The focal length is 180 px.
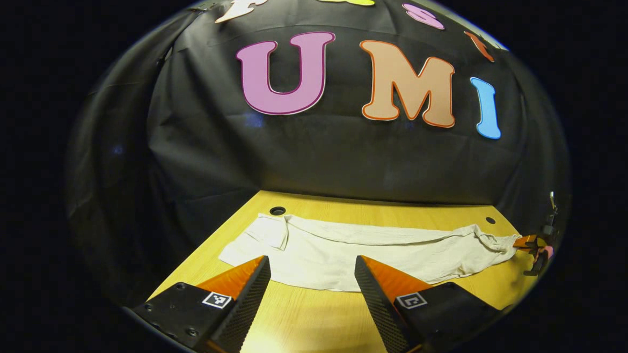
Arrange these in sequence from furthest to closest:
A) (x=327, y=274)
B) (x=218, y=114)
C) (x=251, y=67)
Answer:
(x=218, y=114)
(x=251, y=67)
(x=327, y=274)

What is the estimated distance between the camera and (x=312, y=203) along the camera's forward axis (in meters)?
0.587

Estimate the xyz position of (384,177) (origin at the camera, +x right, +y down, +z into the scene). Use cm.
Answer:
(22.6, 0.3, 51.9)

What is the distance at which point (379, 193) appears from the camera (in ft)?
1.815

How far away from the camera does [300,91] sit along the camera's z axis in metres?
0.421

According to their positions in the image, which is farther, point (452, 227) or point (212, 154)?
point (212, 154)

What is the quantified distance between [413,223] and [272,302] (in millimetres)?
453

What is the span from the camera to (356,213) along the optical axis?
52.2 cm

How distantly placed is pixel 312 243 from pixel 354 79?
1.618 ft

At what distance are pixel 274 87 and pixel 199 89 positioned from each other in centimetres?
29.4

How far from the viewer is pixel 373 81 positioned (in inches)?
14.65

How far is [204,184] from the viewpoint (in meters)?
0.564

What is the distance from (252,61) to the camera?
0.381 meters

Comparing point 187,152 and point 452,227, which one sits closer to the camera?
point 452,227

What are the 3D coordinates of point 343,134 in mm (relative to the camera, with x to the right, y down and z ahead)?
(83, -136, 474)

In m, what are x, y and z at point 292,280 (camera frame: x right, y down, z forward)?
(-0.044, 0.236, 0.285)

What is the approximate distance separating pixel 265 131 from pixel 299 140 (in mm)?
116

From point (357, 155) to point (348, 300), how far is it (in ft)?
1.409

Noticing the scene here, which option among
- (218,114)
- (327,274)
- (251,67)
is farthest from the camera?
(218,114)

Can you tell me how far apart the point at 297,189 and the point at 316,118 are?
29.2 cm

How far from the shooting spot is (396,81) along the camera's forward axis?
358 mm

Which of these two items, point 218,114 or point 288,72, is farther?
point 218,114

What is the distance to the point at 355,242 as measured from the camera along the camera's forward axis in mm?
382
